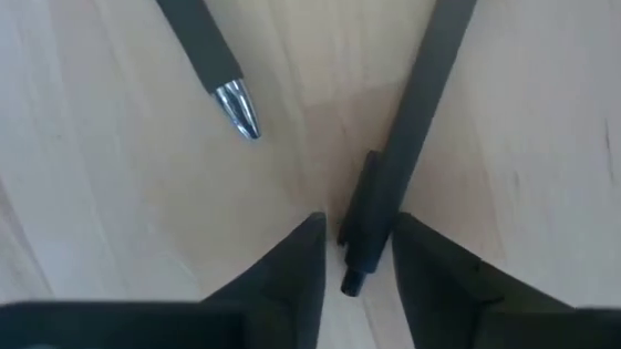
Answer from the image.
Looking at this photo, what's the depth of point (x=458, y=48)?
9cm

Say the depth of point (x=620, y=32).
8cm

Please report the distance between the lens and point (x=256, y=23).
9cm

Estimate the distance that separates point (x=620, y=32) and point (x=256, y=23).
9cm

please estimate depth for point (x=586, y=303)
10cm

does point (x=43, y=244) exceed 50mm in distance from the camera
yes

